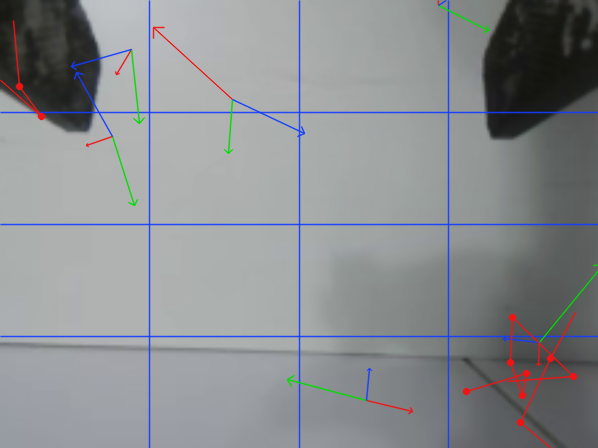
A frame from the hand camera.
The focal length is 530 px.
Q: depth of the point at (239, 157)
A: 360 millimetres
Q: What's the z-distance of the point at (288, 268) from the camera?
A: 366 millimetres
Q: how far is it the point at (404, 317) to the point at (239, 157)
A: 157 millimetres
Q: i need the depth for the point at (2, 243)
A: 361 millimetres
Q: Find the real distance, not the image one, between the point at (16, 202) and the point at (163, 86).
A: 126 millimetres
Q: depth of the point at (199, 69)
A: 356 millimetres
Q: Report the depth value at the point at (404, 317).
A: 370 millimetres
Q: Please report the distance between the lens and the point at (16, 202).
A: 360 millimetres
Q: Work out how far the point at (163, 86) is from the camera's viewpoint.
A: 357 millimetres
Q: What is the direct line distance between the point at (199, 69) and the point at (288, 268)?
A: 146 millimetres
